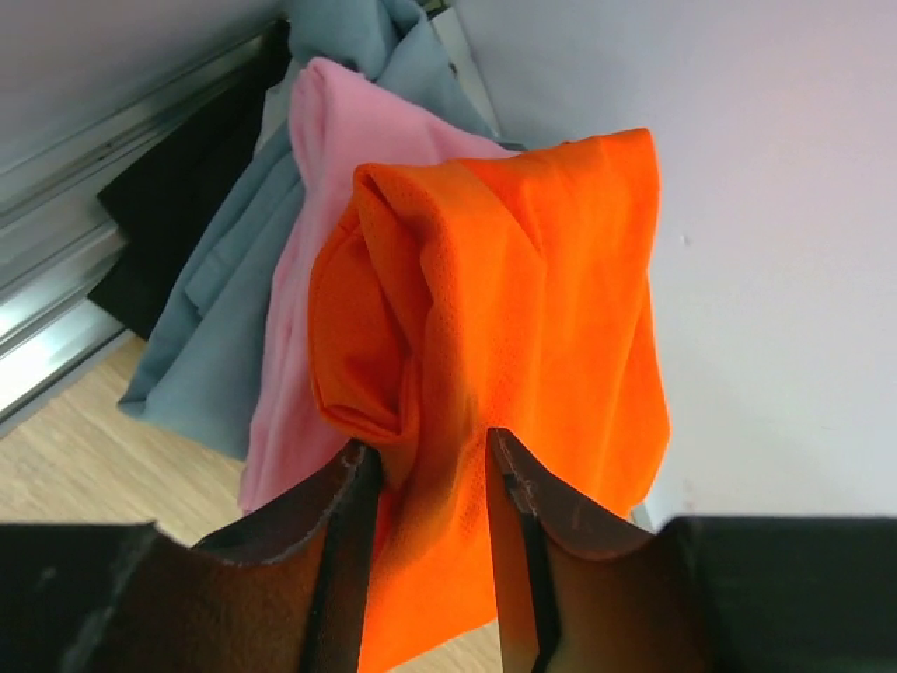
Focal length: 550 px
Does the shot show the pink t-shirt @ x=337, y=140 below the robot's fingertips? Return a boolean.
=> False.
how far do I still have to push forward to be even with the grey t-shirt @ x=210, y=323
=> 55 mm forward.
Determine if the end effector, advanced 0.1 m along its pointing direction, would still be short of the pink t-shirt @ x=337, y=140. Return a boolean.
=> False
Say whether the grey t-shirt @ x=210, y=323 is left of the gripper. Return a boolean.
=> True
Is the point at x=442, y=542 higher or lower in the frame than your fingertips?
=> Lower.
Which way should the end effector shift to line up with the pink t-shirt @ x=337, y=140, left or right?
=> left
